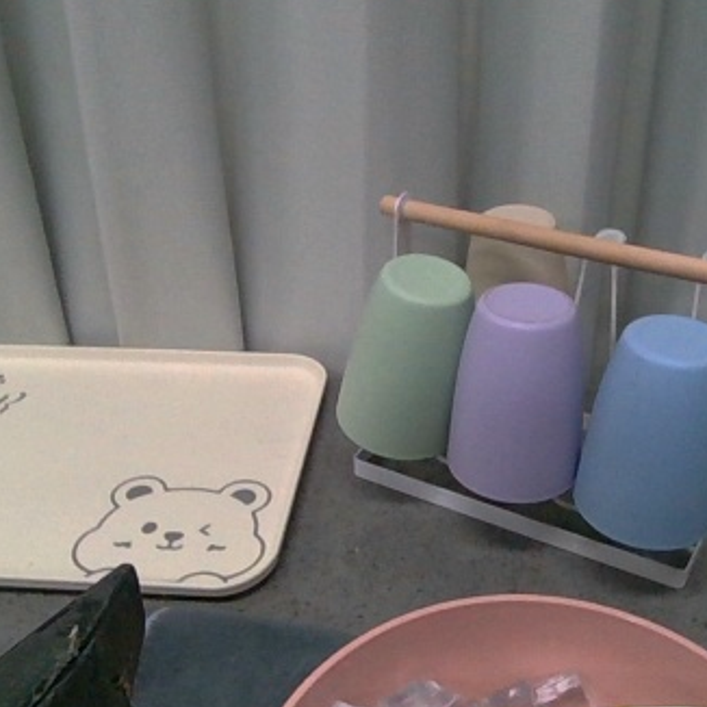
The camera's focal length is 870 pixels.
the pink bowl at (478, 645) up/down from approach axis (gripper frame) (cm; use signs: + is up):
-20.2
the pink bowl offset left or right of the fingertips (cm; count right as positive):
2.0
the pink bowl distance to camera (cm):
36.2
